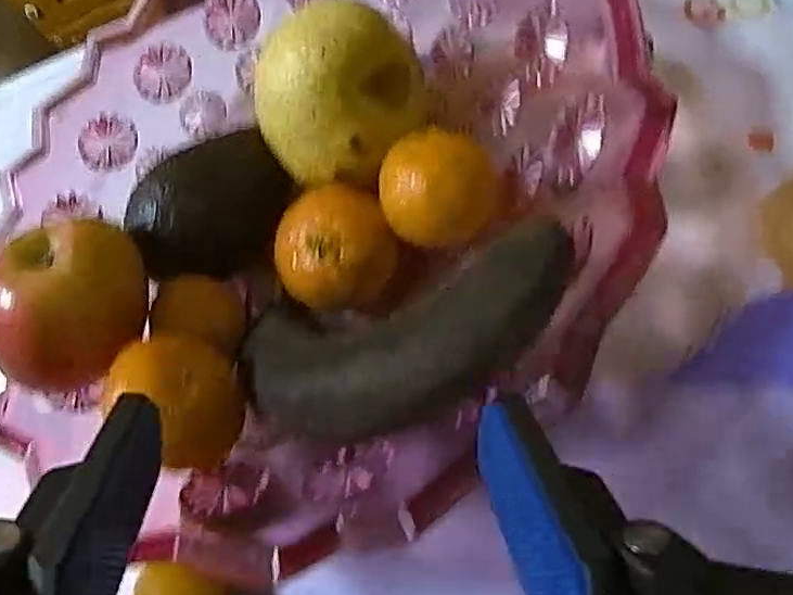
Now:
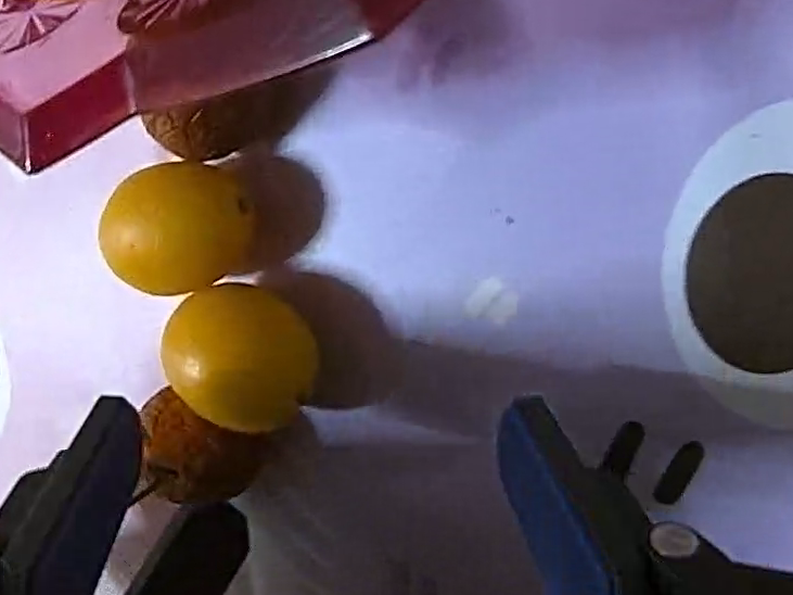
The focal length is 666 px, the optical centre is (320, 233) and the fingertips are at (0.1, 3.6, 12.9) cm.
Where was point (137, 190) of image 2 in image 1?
[165, 571]
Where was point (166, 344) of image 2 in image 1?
out of view
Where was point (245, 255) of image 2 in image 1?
out of view
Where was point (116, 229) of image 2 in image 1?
[147, 585]
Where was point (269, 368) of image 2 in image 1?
out of view
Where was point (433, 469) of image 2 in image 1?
out of view
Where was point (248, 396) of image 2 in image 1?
out of view
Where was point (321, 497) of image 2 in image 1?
out of view
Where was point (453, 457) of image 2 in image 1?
out of view
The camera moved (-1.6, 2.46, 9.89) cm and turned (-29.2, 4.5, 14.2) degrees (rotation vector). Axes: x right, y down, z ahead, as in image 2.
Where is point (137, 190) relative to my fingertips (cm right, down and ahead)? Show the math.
Match in image 1: (165, 571)
Lens distortion: too large to triangulate
Depth ≈ 14.1 cm
Right of the camera = (x - centre x) · depth / focal length = (137 - 320) · 14.1 / 666 = -3.9 cm
Down from the camera = (y - centre y) · depth / focal length = (190 - 233) · 14.1 / 666 = -0.9 cm
Offset = (right, down, depth) - fingertips = (-3.9, -0.9, 14.1) - (0.1, 3.6, 12.9) = (-4.0, -4.5, 1.2) cm
Would closing now pinch that exact spot? no
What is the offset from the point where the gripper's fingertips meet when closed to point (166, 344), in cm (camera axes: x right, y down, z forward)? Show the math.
Match in image 1: out of view, so can't triangulate
Depth ≈ 14.1 cm
Right of the camera = (x - centre x) · depth / focal length = (166 - 320) · 14.1 / 666 = -3.3 cm
Down from the camera = (y - centre y) · depth / focal length = (344 - 233) · 14.1 / 666 = 2.3 cm
Offset = (right, down, depth) - fingertips = (-3.3, 2.3, 14.1) - (0.1, 3.6, 12.9) = (-3.4, -1.3, 1.2) cm
Would closing now pinch that exact spot? maybe
